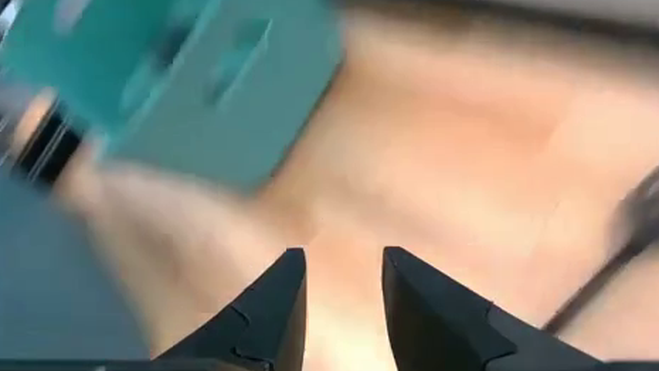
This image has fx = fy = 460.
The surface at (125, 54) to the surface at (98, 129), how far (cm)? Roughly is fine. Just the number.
12
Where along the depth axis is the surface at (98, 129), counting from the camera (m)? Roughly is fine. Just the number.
0.36
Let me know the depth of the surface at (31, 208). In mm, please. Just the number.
358
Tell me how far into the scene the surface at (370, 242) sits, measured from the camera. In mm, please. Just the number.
269
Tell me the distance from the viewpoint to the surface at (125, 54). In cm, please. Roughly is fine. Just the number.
44
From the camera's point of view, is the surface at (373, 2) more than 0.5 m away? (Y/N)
N
